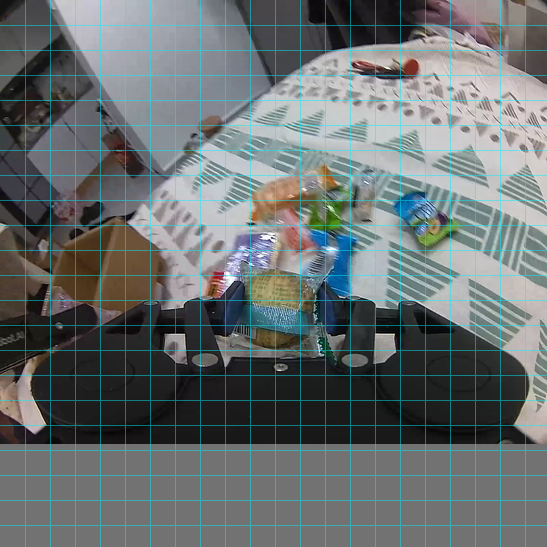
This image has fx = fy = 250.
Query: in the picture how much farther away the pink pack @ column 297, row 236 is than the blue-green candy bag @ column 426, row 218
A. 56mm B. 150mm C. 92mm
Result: A.
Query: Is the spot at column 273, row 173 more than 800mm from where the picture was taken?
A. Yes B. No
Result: B.
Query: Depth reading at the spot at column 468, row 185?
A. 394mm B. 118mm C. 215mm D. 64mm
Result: C.
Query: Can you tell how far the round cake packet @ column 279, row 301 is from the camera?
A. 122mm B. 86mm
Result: A.
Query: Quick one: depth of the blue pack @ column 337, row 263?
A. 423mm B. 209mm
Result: B.
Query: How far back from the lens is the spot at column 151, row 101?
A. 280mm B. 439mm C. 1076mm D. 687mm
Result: C.
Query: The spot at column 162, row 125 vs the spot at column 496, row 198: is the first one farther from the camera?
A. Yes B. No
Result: A.
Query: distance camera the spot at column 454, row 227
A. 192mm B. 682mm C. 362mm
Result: A.
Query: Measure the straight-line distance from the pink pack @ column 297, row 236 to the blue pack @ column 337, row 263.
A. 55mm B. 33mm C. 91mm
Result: A.
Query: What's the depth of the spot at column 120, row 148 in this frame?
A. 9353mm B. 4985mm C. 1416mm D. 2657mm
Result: C.
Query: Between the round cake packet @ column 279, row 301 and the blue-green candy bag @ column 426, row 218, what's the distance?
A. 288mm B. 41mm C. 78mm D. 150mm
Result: D.
